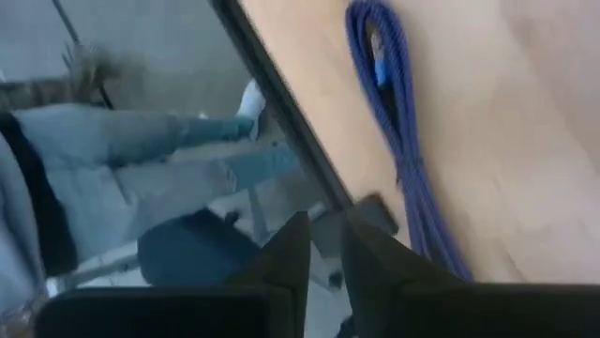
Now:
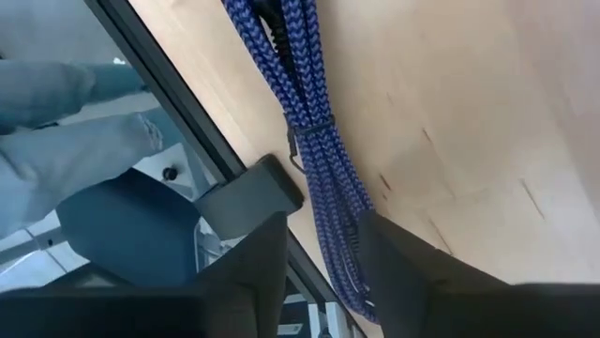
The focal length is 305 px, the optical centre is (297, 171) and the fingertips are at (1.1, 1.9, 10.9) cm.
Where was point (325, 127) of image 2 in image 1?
[414, 164]
